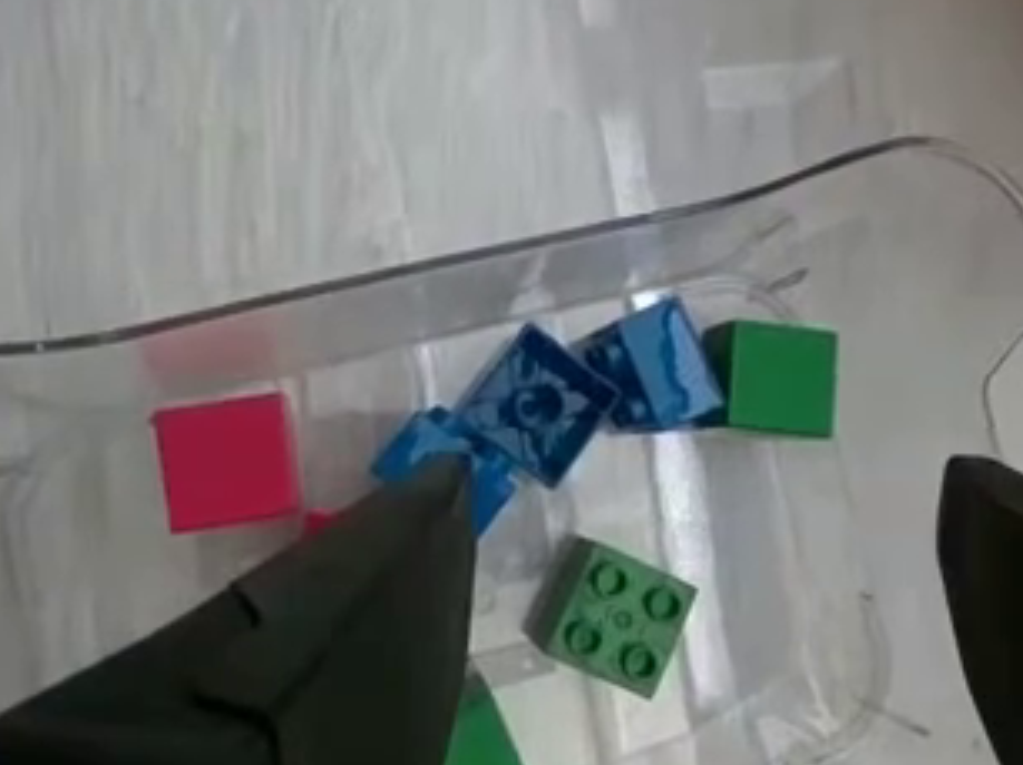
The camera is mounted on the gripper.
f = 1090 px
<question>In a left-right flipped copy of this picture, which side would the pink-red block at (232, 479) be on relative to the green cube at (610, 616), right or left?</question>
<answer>right</answer>
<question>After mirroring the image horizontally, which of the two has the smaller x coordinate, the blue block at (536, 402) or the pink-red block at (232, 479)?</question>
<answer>the blue block</answer>
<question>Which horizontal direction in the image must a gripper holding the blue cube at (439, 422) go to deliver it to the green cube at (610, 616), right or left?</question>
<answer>right</answer>
